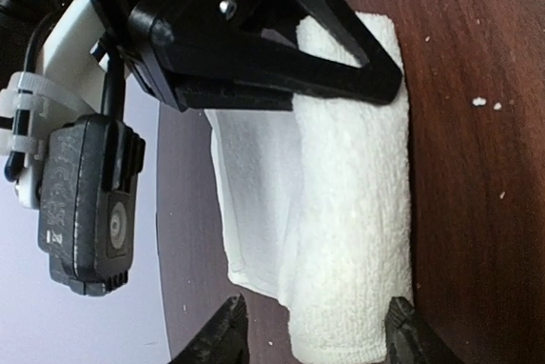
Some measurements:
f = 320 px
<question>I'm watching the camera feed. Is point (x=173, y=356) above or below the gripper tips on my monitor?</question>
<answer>Below.</answer>
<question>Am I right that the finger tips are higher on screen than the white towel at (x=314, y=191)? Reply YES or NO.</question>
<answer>NO.</answer>
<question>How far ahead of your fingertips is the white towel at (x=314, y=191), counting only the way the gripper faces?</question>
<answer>2.5 cm.</answer>
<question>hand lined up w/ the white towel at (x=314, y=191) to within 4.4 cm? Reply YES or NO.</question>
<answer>YES.</answer>
